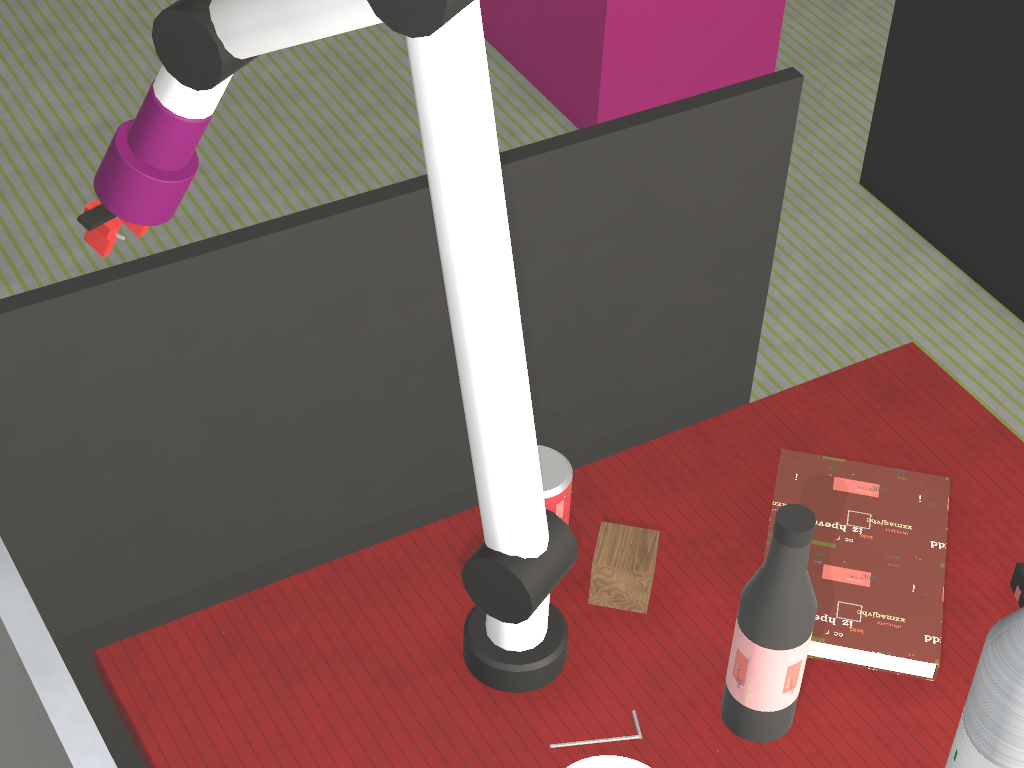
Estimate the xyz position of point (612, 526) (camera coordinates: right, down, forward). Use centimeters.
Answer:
(8.8, 12.4, 163.5)

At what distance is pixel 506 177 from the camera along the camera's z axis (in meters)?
1.835

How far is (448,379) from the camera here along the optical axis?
77.53 inches

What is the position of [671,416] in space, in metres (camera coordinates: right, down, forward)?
(0.188, 0.038, 2.209)

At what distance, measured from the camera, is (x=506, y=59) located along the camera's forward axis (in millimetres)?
3815

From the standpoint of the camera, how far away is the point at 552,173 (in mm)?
1864

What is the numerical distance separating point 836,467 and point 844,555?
0.113 meters

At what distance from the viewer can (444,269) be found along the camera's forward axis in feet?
4.374

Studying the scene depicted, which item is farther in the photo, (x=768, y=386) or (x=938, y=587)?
(x=768, y=386)

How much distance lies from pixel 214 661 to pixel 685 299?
0.758 m

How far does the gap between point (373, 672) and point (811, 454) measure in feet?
1.553

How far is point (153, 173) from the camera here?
58.21 inches

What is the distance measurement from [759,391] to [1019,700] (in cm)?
181.7

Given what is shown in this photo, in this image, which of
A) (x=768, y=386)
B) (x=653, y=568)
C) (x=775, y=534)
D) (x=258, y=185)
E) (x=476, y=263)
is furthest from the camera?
(x=258, y=185)

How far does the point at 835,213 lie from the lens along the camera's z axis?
3467 mm

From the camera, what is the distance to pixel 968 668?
1597mm

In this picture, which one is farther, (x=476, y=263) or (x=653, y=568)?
(x=653, y=568)
